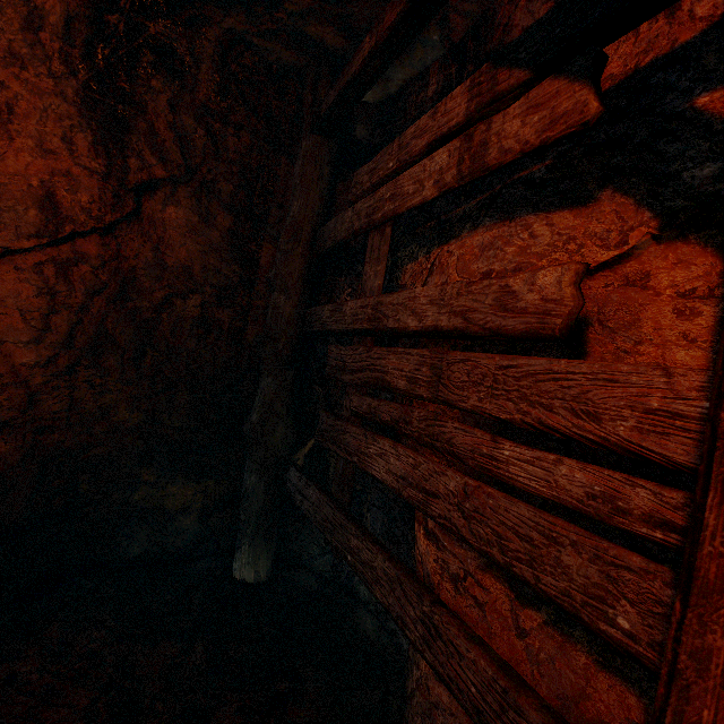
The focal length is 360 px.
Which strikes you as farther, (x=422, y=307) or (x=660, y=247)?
(x=422, y=307)

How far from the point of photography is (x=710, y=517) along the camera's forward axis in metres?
0.64

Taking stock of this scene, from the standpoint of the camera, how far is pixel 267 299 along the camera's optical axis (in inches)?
134

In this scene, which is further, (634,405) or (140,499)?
(140,499)

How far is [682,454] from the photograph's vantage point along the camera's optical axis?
854 mm

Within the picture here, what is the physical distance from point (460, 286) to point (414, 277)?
885 millimetres

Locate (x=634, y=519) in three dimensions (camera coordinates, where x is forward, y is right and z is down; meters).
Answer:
(0.93, 0.70, 0.40)

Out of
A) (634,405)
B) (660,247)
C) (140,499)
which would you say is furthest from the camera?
(140,499)

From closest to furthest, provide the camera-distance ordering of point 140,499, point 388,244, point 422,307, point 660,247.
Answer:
point 660,247 → point 422,307 → point 388,244 → point 140,499

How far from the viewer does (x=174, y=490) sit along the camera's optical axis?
3221 mm

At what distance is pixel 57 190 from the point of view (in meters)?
2.46

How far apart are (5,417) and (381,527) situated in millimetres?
2778

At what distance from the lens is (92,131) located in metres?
2.63

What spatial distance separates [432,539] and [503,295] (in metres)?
1.11

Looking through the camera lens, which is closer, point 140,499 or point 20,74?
point 20,74

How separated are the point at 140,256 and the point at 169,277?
254mm

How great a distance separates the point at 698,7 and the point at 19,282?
370cm

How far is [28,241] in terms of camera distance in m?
2.38

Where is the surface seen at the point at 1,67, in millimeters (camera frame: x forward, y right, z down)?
(2295, -2284, -1868)

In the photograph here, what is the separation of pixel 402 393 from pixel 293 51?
320 centimetres

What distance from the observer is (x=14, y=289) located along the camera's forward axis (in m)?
2.36

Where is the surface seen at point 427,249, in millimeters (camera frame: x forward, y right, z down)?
(2418, 434, -752)

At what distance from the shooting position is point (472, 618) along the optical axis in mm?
1439
